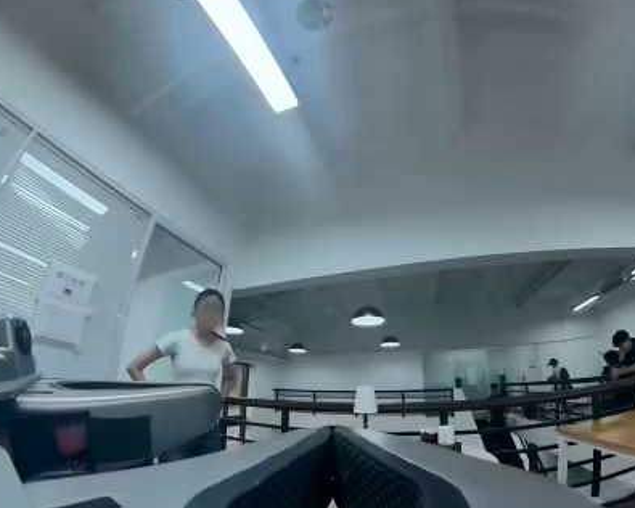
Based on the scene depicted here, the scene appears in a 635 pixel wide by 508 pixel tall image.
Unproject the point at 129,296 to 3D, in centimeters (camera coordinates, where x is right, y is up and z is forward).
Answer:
(-136.4, -24.3, 153.0)

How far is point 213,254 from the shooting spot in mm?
2392

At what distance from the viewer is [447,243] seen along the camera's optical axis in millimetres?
1944

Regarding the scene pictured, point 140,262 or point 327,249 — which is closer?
point 140,262

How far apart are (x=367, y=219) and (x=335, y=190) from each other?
63.3 cm

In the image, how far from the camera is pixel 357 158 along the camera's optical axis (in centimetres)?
290.7

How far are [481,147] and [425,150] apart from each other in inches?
25.04

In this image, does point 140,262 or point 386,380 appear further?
point 386,380

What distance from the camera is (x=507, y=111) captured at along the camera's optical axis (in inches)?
82.01

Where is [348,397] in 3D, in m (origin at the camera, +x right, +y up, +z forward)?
(0.856, -4.187, 6.246)

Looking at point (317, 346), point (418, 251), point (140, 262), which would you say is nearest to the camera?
point (140, 262)

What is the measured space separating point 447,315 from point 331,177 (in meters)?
5.649

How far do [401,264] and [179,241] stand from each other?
197.4 cm

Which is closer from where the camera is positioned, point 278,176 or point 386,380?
point 278,176

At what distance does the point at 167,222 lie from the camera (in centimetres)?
199.2

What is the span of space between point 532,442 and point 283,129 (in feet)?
23.249

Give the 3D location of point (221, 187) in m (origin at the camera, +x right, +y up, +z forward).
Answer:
(-1.155, 0.826, 2.915)

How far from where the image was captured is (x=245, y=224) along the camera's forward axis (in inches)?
120.64

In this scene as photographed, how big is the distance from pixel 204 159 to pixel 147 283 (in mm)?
1674

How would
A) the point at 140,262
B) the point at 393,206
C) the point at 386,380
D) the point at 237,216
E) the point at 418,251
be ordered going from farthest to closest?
the point at 386,380
the point at 237,216
the point at 393,206
the point at 418,251
the point at 140,262

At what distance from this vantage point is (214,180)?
2844mm

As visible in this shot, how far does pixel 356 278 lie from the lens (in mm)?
2265

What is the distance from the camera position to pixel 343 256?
7.487 ft
